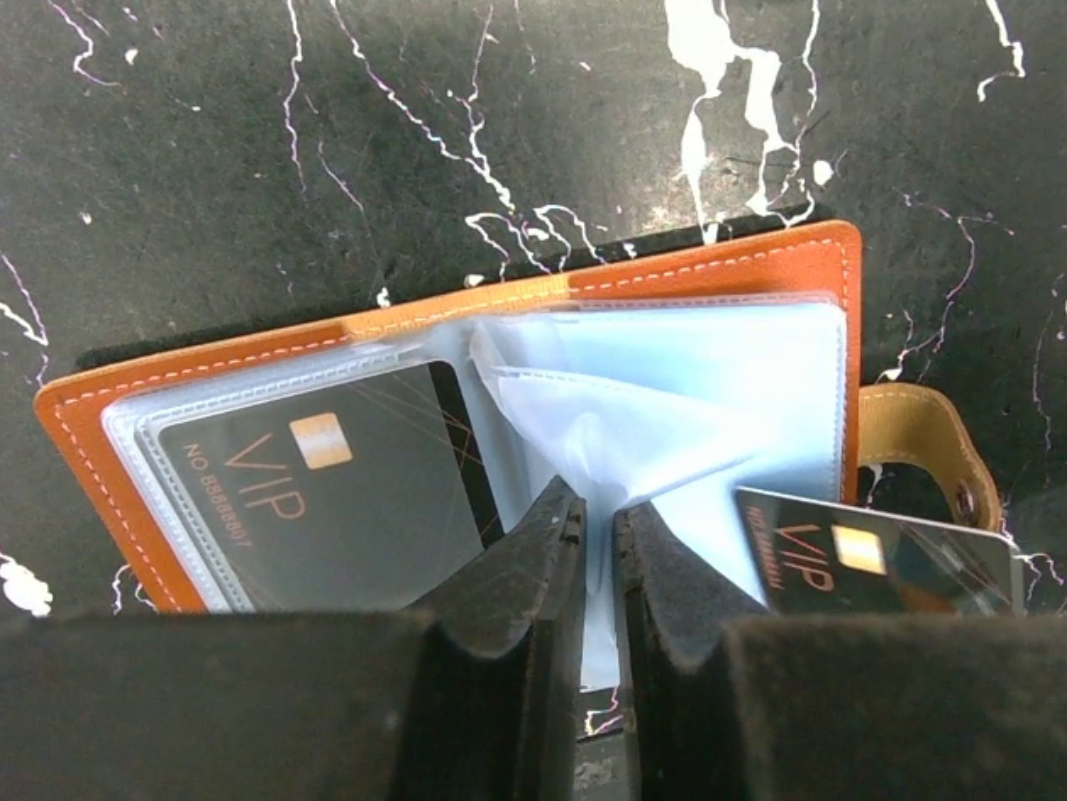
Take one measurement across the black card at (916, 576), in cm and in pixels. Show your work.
True size ≈ 5.2 cm
Edge pixels: (750, 548), (1020, 594)
Size in the image = √((1020 − 750)² + (594 − 548)²) = 274 px
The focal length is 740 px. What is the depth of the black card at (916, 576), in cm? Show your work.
Distance = focal length × true size / size in the image = 740 × 5.2 / 274 = 14.0 cm
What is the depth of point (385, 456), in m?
0.151
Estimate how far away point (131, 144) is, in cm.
12.3
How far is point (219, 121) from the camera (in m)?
0.124
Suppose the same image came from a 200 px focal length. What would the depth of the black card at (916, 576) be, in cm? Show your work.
Distance = focal length × true size / size in the image = 200 × 5.2 / 274 = 3.8 cm
